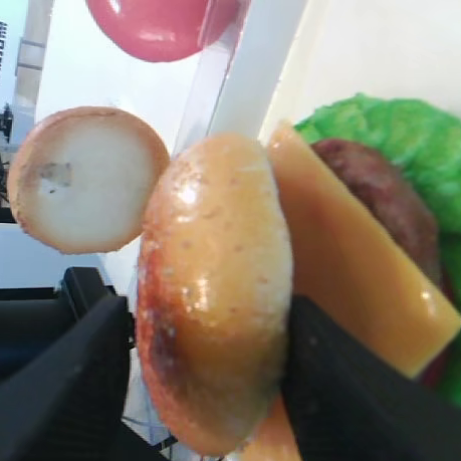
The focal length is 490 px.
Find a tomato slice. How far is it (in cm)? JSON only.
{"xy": [157, 30], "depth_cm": 24.3}
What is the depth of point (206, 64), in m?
0.248
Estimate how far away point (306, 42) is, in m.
0.221
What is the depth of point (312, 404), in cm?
9.5
